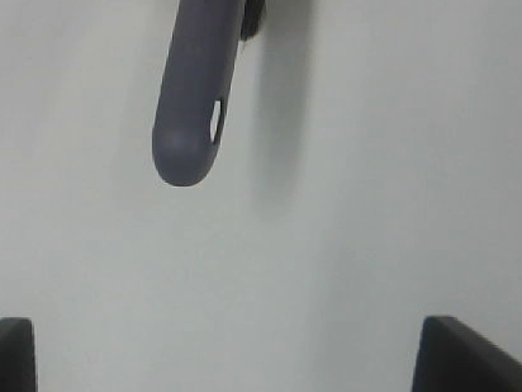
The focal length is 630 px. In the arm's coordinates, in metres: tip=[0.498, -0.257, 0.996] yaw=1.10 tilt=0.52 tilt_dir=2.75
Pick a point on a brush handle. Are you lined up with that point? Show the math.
Brush handle: at (197, 79)
Spot straight below the gripper: (234, 318)
Gap right in the image: about -0.015 m
Gap up in the image: about 0.101 m
Image right, in the arm's axes = (cos(yaw), sin(yaw)) = (cos(1.10), sin(1.10)) = (0.454, 0.891)
Image up, in the arm's axes = (-sin(yaw), cos(yaw)) = (-0.891, 0.454)
Move = gap right * image right + gap up * image up = -0.015 * (0.454, 0.891) + 0.101 * (-0.891, 0.454) = (-0.097, 0.032) m
Goal = tip + move = (0.498, -0.257) + (-0.097, 0.032) = (0.401, -0.225) m
Length of the move = sqrt((-0.097)^2 + 0.032^2) = 0.102 m
Lined up (within 0.02 m)? 0.102 >= 0.02, so no
